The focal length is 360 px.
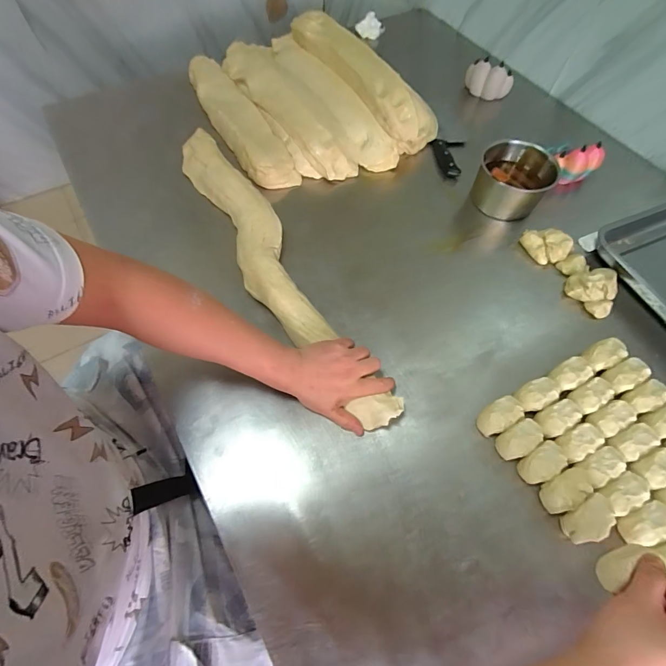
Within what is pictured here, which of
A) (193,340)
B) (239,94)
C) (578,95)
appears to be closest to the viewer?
(193,340)

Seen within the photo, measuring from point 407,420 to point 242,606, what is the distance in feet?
1.118

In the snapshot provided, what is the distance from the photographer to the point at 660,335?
668mm

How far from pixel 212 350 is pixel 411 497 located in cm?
34.3

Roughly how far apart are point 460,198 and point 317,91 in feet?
1.588

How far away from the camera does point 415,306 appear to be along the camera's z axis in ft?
2.260

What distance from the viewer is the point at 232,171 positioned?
791mm

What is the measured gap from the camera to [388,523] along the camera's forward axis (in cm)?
49.8

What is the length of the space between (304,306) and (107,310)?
0.290 meters

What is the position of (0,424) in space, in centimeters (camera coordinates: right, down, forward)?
(-26.9, 7.4, 29.5)

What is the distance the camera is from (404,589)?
0.461 metres

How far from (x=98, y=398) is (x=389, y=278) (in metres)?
0.542

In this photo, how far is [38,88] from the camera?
1.256m

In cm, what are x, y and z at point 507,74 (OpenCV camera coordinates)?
(52.0, -77.1, 108.5)

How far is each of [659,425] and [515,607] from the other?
34.9cm

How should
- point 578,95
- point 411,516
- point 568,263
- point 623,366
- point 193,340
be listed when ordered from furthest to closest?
1. point 578,95
2. point 568,263
3. point 623,366
4. point 411,516
5. point 193,340

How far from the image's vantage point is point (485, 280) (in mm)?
739

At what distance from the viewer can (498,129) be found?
1.148 m

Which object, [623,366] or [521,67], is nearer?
[623,366]

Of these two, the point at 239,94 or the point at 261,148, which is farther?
the point at 239,94

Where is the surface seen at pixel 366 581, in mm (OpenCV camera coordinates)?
(42, 317, 464)

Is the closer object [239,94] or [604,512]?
[604,512]

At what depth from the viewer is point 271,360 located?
0.508 meters
